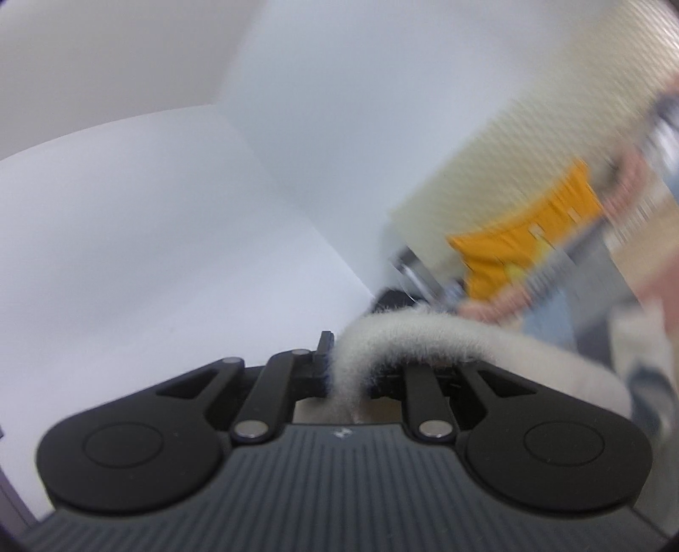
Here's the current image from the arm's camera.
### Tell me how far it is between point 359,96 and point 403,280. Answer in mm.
approx. 1051 millimetres

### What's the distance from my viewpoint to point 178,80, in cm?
approx. 146.0 centimetres

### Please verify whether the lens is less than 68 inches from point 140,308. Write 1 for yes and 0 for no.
1

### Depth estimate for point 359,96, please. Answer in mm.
approx. 1475 millimetres

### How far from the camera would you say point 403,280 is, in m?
approx. 1.791 metres

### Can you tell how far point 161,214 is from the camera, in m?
approx. 1.291 metres

